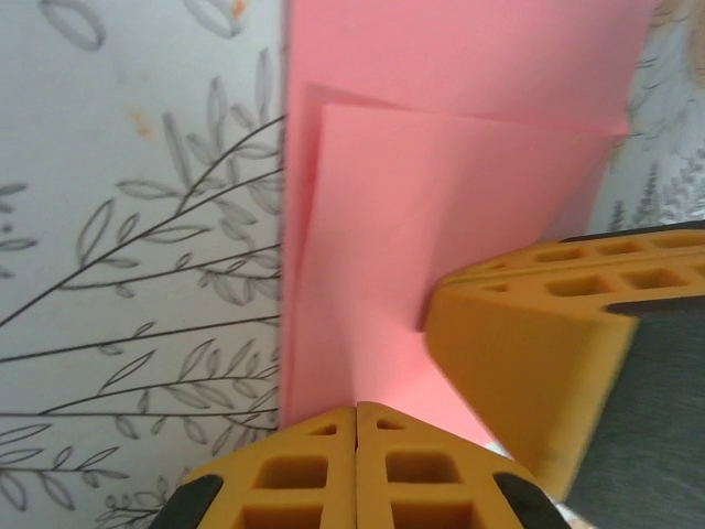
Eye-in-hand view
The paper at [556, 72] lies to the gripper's right.
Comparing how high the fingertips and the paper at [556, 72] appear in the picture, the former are lower.
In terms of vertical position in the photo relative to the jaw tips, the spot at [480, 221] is further up.
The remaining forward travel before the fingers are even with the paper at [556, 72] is 3.5 centimetres.
